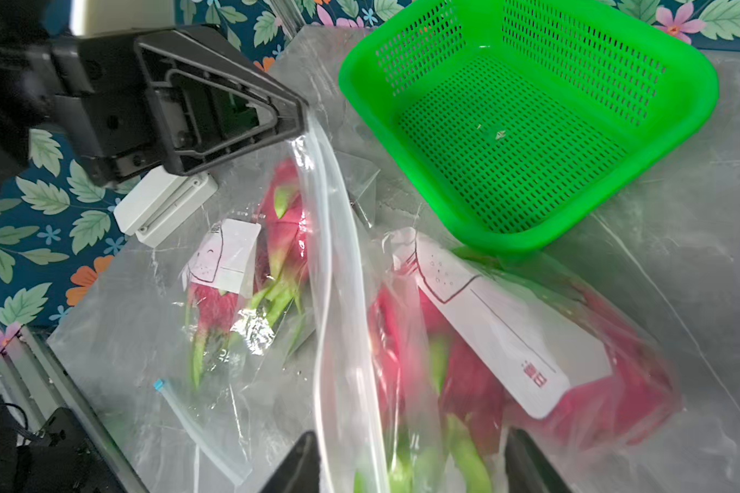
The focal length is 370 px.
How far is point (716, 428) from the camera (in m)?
0.278
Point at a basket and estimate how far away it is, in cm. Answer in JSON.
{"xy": [521, 95], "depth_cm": 48.6}
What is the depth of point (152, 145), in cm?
19.1
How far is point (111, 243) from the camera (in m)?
0.675
